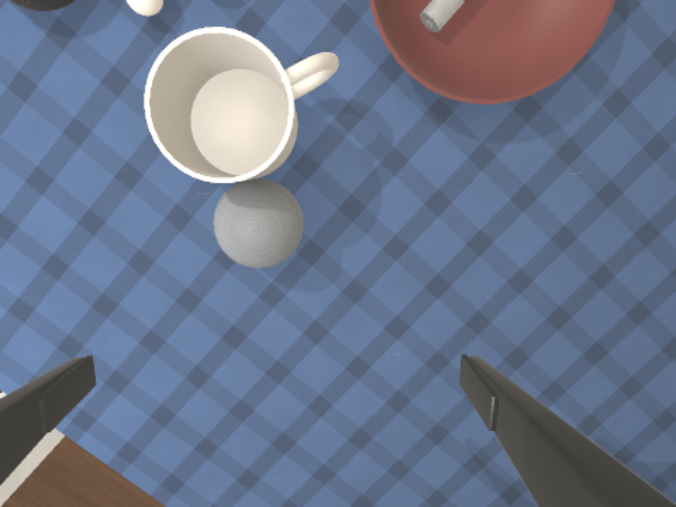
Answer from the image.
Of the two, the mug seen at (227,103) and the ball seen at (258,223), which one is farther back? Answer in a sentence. Checking the mug seen at (227,103) against the ball seen at (258,223), the farther from the camera turns out to be the mug.
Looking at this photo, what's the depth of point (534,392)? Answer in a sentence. The range from the camera to point (534,392) is 392 millimeters.
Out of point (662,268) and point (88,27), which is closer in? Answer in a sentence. Comparing how far point (662,268) and point (88,27) are from the camera, the nearer is point (88,27).
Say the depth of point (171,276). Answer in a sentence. The estimated depth of point (171,276) from the camera is 346 millimeters.
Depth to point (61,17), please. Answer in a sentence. In this image, the depth of point (61,17) is roughly 301 millimeters.
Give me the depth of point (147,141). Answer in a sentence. In this image, the depth of point (147,141) is roughly 323 millimeters.
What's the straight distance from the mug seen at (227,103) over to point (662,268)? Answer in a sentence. The segment joining the mug seen at (227,103) and point (662,268) has a length of 393 millimeters.
